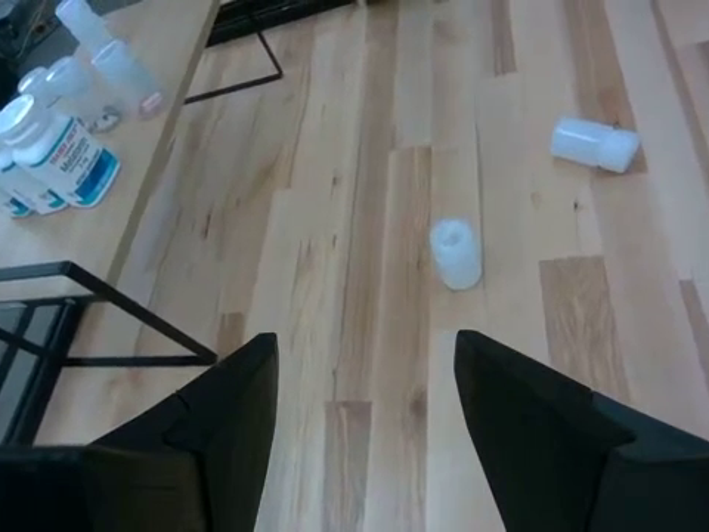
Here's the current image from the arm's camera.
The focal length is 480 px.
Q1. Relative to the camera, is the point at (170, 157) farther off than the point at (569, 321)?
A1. yep

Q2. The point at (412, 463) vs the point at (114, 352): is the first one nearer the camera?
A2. yep

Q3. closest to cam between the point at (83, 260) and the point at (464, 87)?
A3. point at (83, 260)

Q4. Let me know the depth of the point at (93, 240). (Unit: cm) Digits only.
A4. 35.9

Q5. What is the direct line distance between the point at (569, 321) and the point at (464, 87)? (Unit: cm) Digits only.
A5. 28.3

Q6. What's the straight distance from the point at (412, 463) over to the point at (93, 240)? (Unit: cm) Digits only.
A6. 29.5

